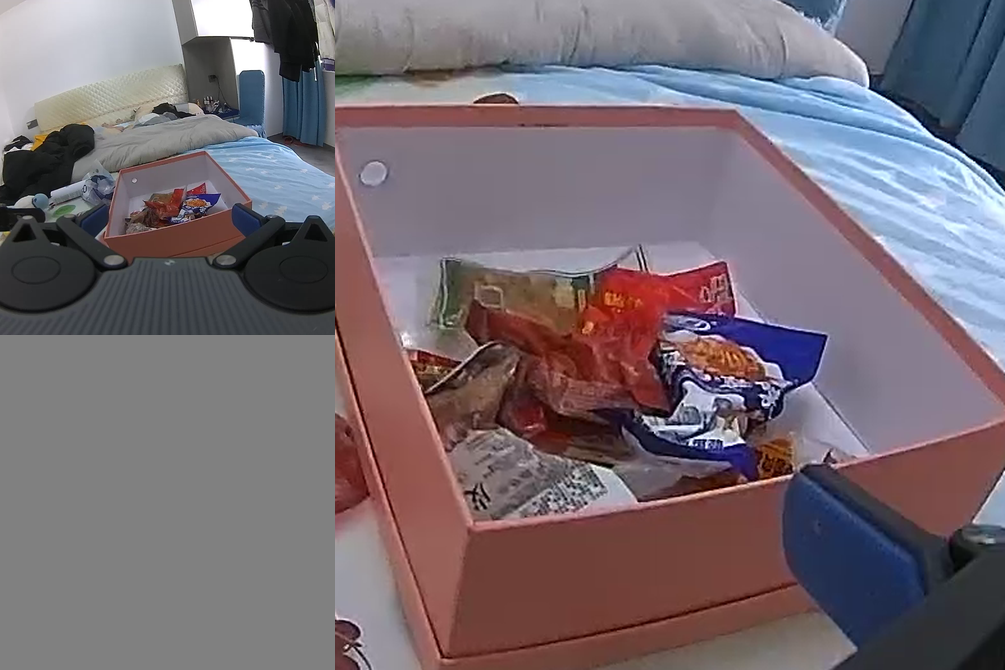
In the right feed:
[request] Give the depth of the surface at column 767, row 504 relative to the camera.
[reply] 38.7 cm.
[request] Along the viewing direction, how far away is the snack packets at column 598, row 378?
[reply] About 53.0 cm.
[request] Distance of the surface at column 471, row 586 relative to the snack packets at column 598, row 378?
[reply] ~20.0 cm
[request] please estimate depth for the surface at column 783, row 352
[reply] The surface at column 783, row 352 sits about 58.5 cm away.
